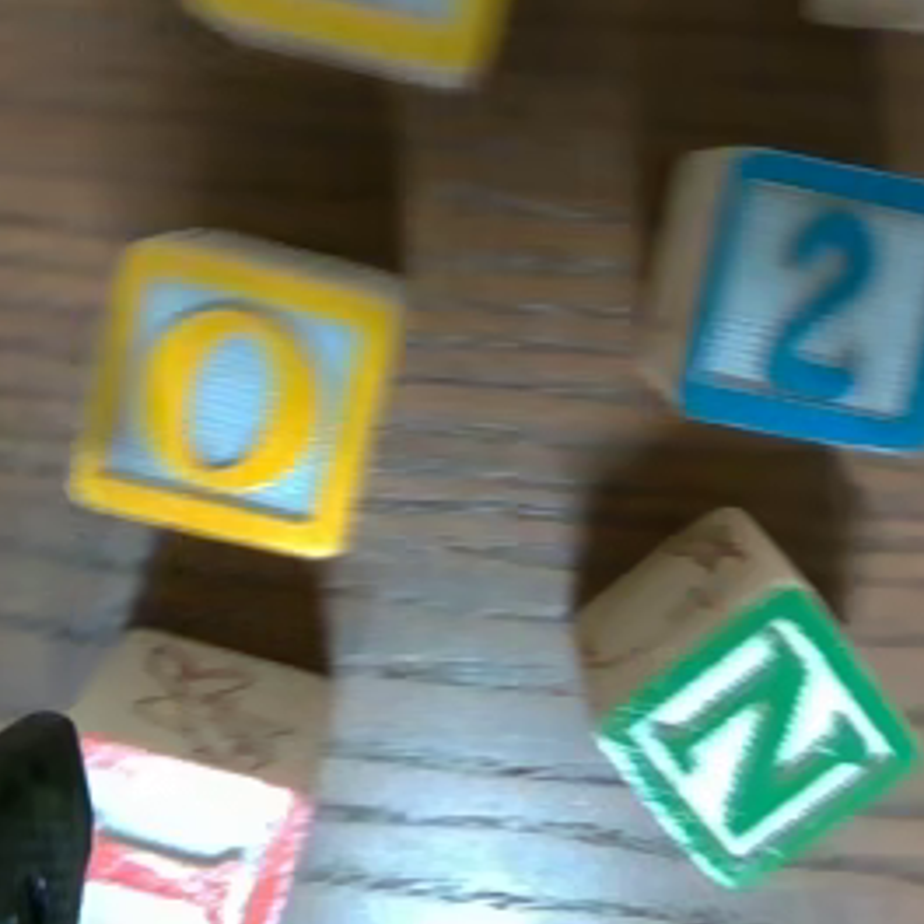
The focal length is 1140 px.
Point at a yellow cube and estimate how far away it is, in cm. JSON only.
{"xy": [250, 344], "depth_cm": 12.0}
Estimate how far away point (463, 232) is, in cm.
14.9
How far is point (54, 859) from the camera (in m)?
0.090
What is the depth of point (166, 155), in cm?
14.5
